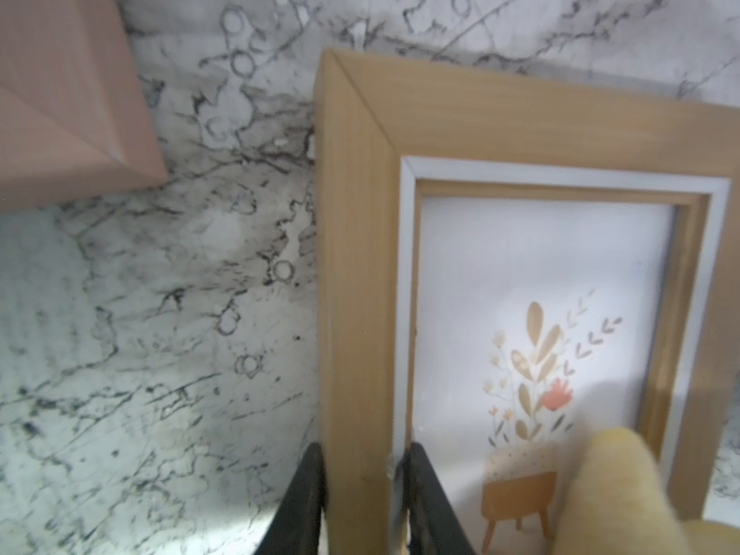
the point at <276, 53> depth value	7.3 cm.
the point at <467, 161> camera range	7.7 cm.
camera range to the point at <205, 484>	8.6 cm.
the point at <448, 125> z distance from camera	7.4 cm.
